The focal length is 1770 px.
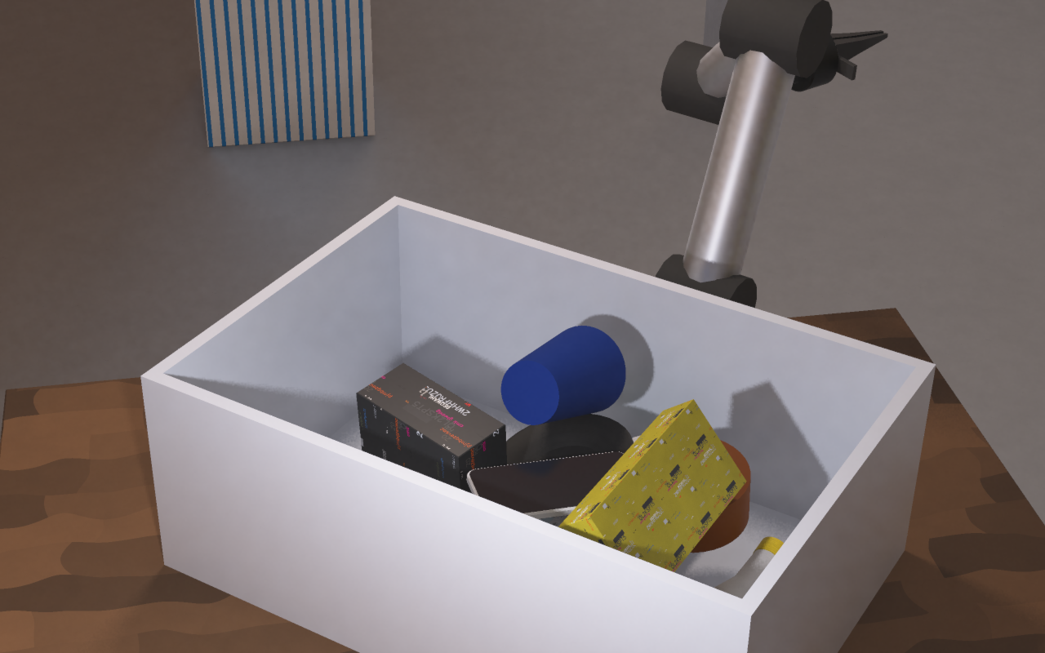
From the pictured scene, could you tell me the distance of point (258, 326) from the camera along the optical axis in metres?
1.70

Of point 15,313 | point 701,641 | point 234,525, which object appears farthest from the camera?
point 15,313

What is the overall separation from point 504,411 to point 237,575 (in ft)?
1.28

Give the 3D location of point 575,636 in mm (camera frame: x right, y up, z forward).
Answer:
(43, -252, 1439)

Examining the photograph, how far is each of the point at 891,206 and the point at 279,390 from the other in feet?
7.24

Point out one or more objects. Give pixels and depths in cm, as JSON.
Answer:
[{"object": "phone", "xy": [542, 483], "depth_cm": 155.3}, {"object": "box", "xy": [661, 490], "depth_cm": 149.3}]

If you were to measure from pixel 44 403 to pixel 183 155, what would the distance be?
6.530 ft

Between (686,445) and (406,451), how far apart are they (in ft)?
0.88

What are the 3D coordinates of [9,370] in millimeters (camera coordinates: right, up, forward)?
(-913, -78, 3142)

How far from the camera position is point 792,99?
13.548 ft

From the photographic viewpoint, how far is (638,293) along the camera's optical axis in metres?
1.74

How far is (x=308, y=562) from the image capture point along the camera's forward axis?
1581mm

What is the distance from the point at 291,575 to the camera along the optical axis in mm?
1603

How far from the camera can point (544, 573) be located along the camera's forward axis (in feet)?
4.67

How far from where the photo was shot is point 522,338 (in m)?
1.85

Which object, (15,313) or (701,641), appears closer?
(701,641)

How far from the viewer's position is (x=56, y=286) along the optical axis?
3382 millimetres

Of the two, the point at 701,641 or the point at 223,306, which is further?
the point at 223,306
